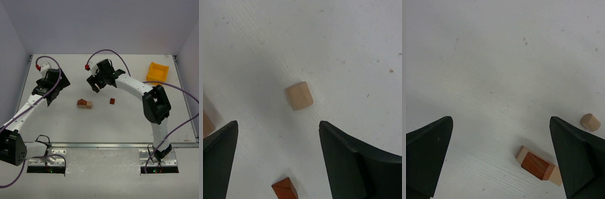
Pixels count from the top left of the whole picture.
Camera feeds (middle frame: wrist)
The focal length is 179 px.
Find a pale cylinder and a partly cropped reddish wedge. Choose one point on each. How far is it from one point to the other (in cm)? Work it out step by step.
Pale cylinder: pixel (299, 96), depth ≈ 23.4 cm
Partly cropped reddish wedge: pixel (285, 191), depth ≈ 24.5 cm
Offset in the image plane ≈ 13.3 cm
Depth offset = 24.5 - 23.4 = 1.1 cm
Distance = √(offset in the image plane² + depth offset²) = √(13.3² + 1.1²) = 13.3 cm
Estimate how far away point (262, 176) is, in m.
0.253
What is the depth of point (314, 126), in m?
0.247
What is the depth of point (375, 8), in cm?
23.0
